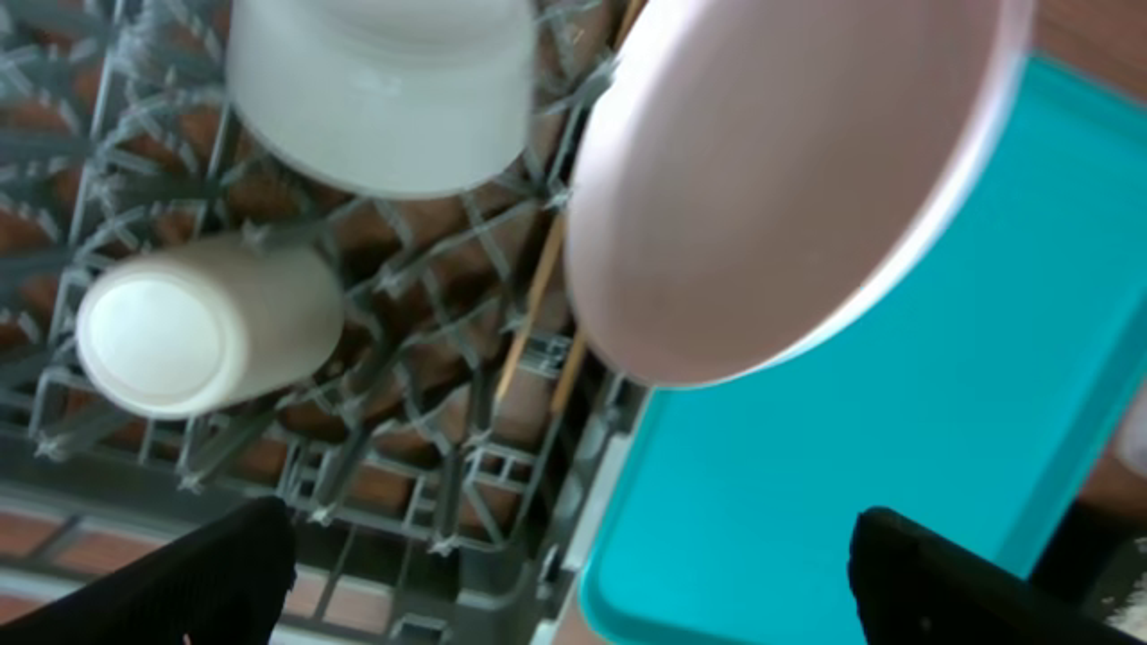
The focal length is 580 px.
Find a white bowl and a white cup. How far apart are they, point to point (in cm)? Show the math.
White bowl: pixel (794, 128), depth ≈ 20.8 cm
White cup: pixel (208, 325), depth ≈ 19.7 cm
Offset in the image plane ≈ 21.5 cm
Depth offset = 20.8 − 19.7 = 1.1 cm
Total distance = √(offset in the image plane² + depth offset²) = √(21.5² + 1.1²) = 21.5 cm
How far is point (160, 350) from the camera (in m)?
0.197
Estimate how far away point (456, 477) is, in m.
0.313
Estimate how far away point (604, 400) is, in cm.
26.1
